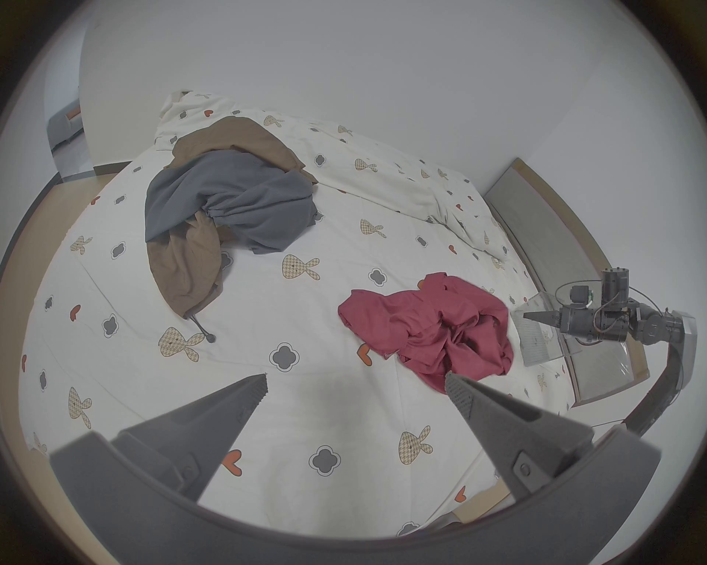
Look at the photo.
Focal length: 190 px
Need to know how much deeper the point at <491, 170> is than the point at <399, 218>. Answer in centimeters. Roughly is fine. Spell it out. forty-one centimetres
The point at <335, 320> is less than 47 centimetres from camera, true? yes
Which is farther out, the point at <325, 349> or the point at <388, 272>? the point at <388, 272>
